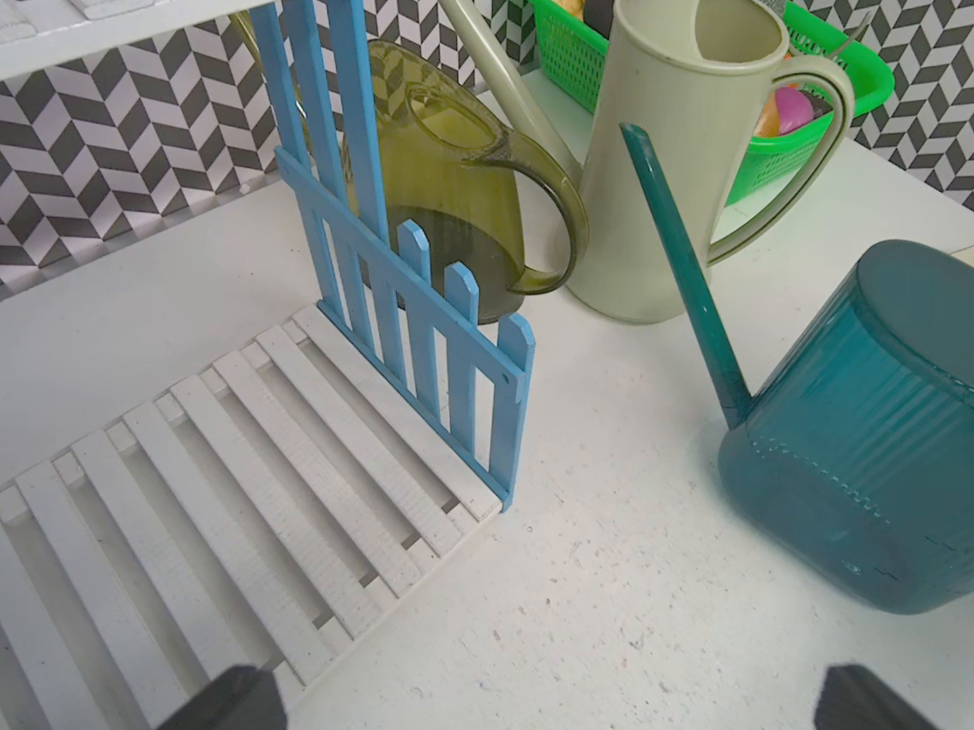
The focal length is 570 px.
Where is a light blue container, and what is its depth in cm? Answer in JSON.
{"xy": [933, 450], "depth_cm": 27.3}
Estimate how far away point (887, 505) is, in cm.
30.5
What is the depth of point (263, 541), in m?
0.358
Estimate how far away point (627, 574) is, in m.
0.371
